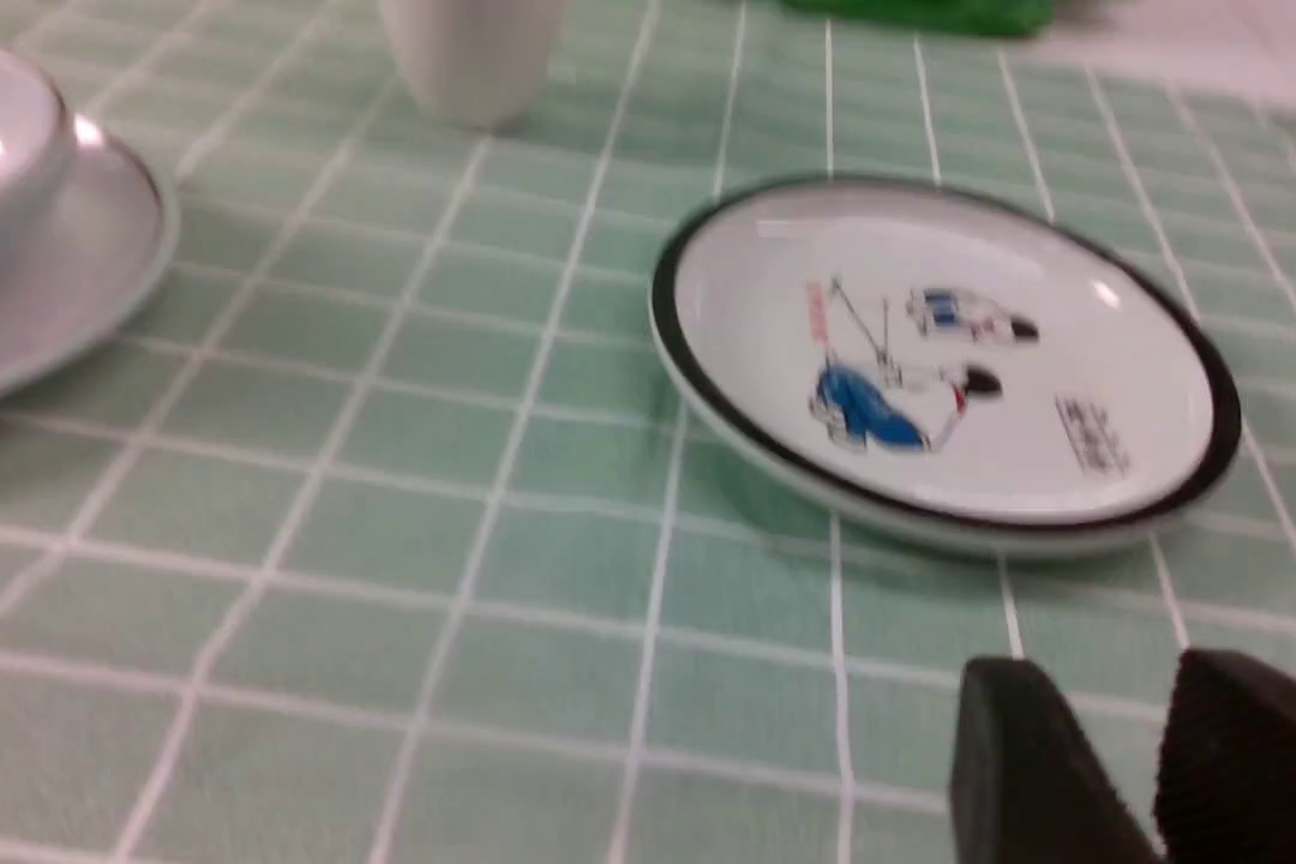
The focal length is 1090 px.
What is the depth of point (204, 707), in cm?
23.7
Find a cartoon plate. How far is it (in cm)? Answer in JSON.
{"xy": [943, 348], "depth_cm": 37.3}
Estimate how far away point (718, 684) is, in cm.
26.3
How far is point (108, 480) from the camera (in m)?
0.28
